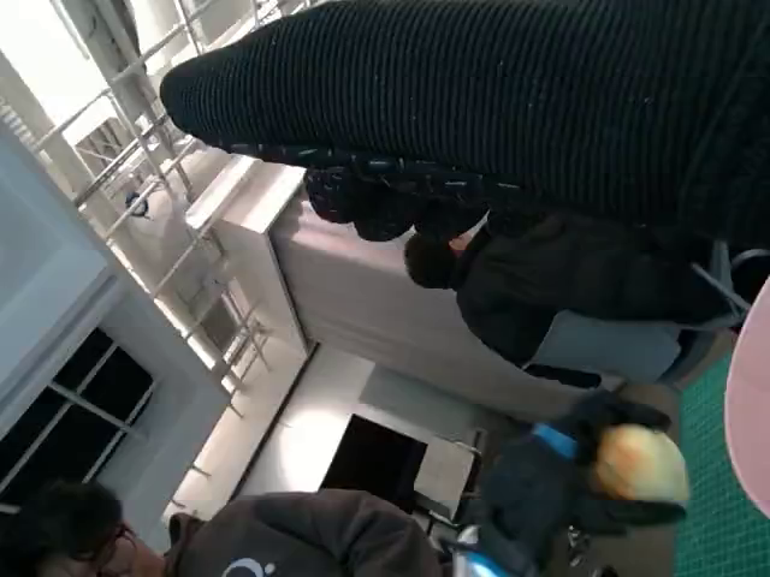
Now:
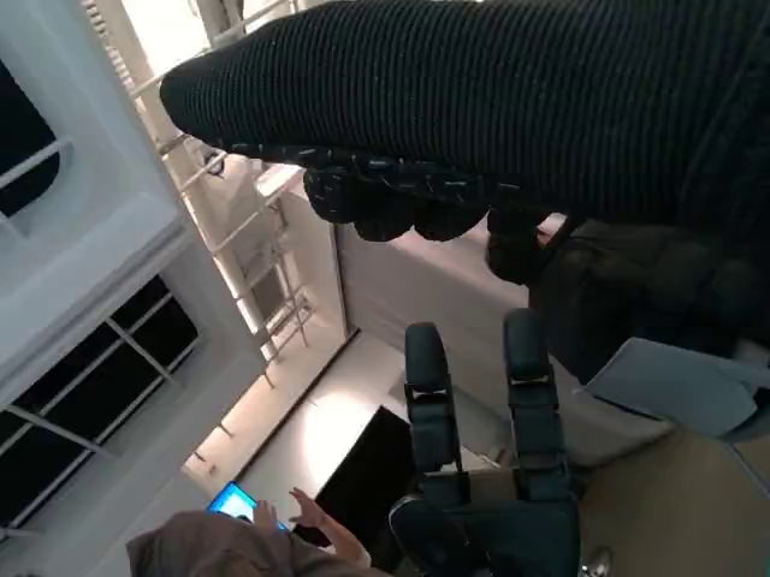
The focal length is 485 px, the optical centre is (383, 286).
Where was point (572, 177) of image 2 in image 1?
on the gripper
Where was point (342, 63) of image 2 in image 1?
on the gripper
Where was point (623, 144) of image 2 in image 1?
on the gripper
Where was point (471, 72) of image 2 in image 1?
on the gripper
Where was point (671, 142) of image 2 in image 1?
on the gripper
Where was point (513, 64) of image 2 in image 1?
on the gripper
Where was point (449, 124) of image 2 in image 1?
on the gripper
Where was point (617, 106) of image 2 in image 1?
on the gripper
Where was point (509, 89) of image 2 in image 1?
on the gripper
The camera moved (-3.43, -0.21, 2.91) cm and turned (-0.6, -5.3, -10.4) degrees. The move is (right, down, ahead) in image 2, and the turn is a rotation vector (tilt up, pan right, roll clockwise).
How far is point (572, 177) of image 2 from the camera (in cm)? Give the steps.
Same point in image 1: it moves with the camera, so can't triangulate
Depth ~ 6.1 cm
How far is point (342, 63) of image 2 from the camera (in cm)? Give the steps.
Same point in image 1: it moves with the camera, so can't triangulate
Depth ~ 6.9 cm
